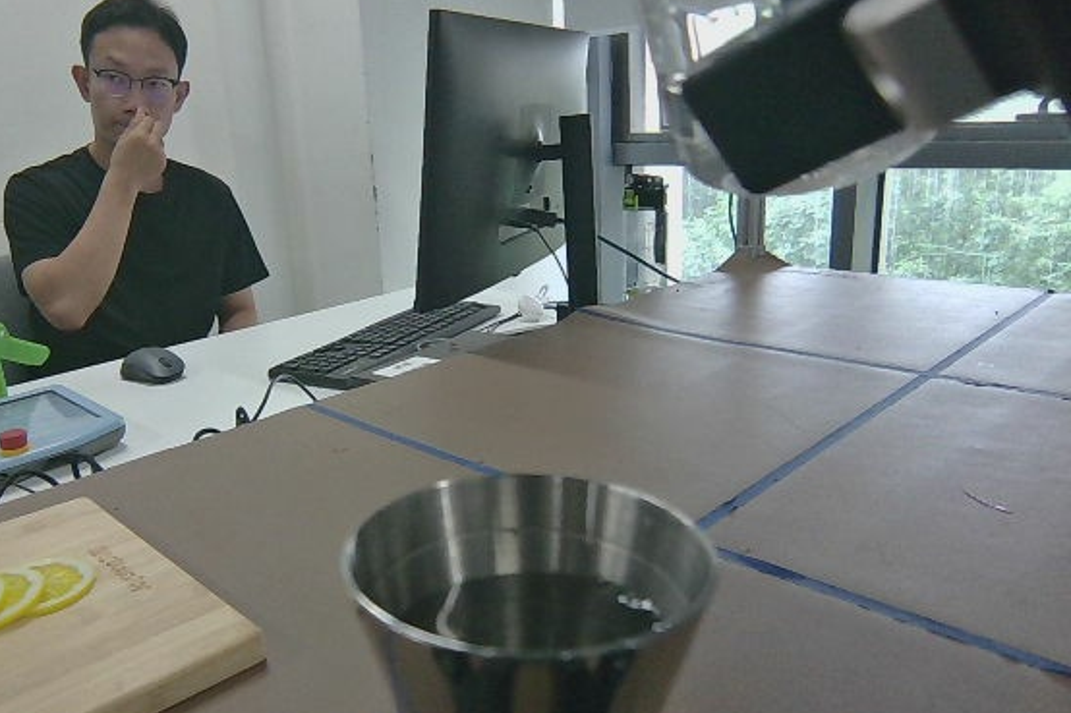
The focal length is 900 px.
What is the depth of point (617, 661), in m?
0.11
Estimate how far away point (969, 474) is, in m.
0.61
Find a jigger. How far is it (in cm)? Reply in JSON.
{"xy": [530, 659], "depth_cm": 11.2}
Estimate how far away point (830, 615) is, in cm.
46.0
